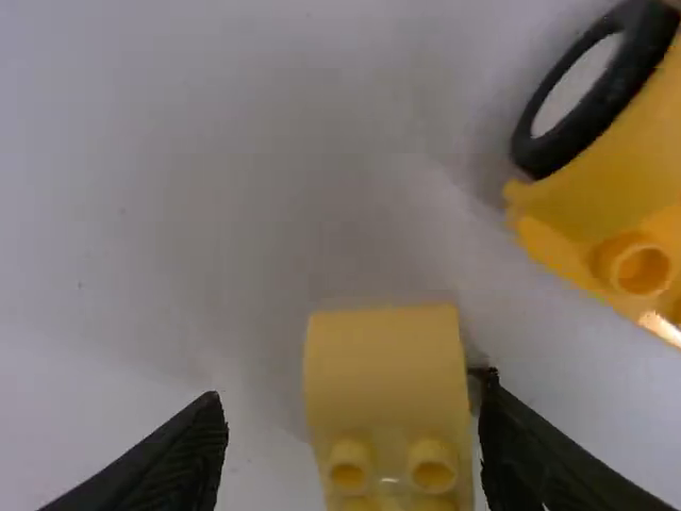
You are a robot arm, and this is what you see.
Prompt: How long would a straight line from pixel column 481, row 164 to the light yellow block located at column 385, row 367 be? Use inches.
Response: 1.6

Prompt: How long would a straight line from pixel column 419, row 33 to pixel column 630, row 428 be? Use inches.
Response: 3.9

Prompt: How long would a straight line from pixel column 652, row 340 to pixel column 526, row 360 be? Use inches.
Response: 1.0

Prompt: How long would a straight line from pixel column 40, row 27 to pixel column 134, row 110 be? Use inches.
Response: 0.8

